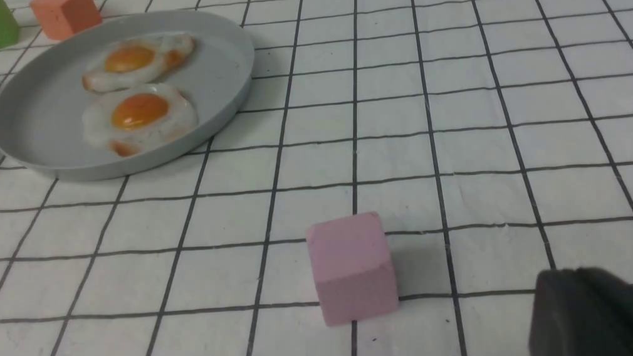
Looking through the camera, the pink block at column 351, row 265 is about 24 cm away.
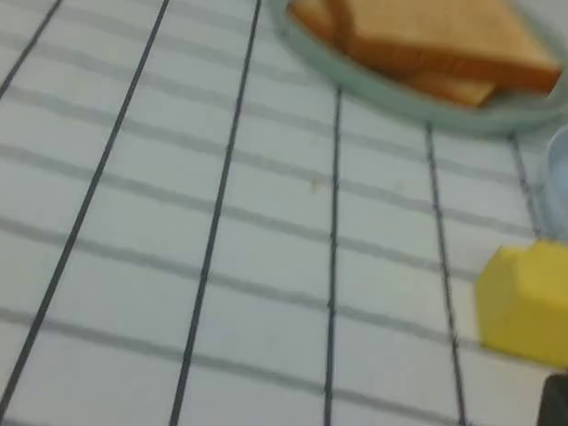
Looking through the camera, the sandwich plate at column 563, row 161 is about 43 cm away.
